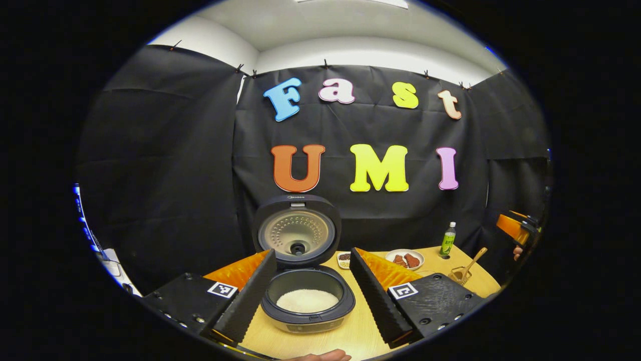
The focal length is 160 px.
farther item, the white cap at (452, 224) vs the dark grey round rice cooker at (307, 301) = white cap
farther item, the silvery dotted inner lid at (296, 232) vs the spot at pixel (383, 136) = spot at pixel (383, 136)
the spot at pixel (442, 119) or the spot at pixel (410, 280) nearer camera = spot at pixel (410, 280)
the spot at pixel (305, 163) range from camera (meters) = 0.860
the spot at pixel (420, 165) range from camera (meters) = 0.765
